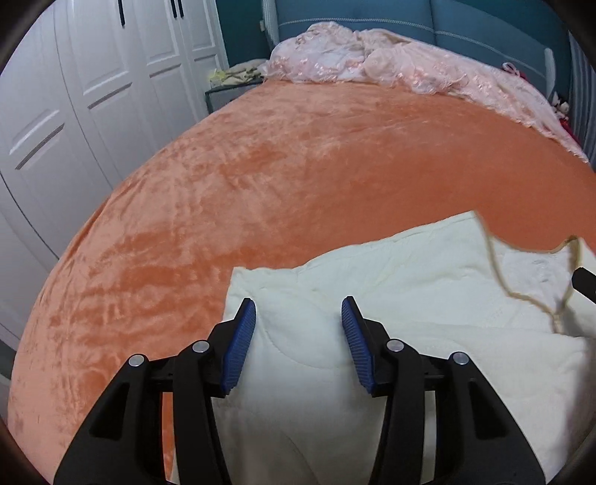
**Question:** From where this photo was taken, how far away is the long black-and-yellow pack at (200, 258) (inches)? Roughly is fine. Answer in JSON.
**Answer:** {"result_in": null}

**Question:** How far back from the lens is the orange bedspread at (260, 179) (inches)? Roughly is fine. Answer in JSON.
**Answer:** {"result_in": 11}

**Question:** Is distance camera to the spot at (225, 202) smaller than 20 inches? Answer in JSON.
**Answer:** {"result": true}

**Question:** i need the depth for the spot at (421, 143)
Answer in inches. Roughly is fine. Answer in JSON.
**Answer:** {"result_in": 12}

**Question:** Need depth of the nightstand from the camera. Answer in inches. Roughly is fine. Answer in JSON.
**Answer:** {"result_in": 45}

